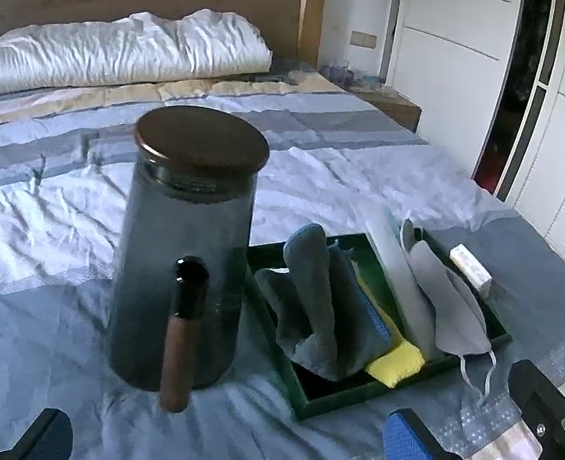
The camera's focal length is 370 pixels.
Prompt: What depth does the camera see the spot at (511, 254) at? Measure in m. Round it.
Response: 0.61 m

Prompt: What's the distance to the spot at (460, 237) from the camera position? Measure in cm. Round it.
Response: 61 cm

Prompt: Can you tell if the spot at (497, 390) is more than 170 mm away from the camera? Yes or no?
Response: yes

